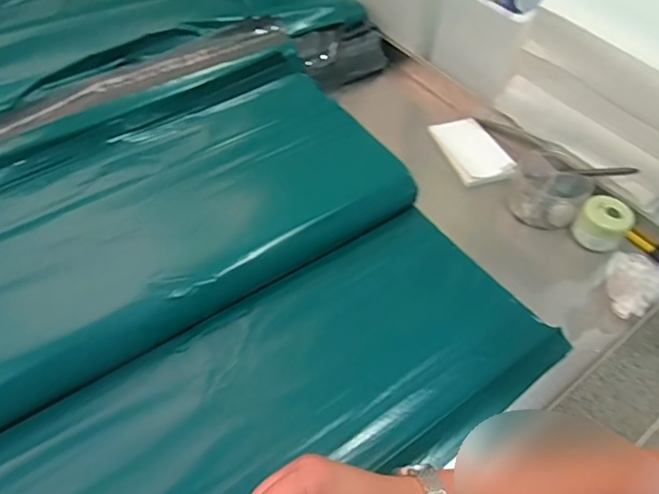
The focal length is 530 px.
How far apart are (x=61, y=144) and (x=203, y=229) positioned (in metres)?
0.234

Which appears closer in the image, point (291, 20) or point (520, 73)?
point (520, 73)

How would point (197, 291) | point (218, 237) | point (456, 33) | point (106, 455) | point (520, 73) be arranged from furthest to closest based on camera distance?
point (456, 33) → point (520, 73) → point (218, 237) → point (197, 291) → point (106, 455)

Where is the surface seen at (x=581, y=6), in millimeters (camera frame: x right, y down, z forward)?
(311, -297, 663)

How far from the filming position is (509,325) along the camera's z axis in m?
0.628

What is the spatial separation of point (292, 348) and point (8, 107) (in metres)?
0.522

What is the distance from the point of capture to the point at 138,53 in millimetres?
784

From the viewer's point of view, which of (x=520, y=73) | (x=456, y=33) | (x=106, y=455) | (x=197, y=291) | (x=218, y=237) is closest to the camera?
(x=106, y=455)

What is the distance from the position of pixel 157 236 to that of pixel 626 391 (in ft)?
4.636

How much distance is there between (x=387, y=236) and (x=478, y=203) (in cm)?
15.6

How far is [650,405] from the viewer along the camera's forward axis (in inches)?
58.82

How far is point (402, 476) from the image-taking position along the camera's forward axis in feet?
1.209

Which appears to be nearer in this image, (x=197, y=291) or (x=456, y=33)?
(x=197, y=291)

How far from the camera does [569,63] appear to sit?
685mm

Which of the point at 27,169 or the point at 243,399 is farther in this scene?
the point at 27,169

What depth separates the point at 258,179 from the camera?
0.727 metres

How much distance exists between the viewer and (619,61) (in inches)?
25.24

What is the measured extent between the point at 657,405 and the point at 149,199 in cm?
148.3

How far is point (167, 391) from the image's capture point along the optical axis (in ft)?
1.858

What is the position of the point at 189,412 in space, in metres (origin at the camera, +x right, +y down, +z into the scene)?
(-0.147, 0.173, 0.558)

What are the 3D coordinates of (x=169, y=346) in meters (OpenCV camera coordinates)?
(-0.176, 0.109, 0.586)

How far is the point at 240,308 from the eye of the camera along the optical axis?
0.621 meters

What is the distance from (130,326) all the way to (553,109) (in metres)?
0.613
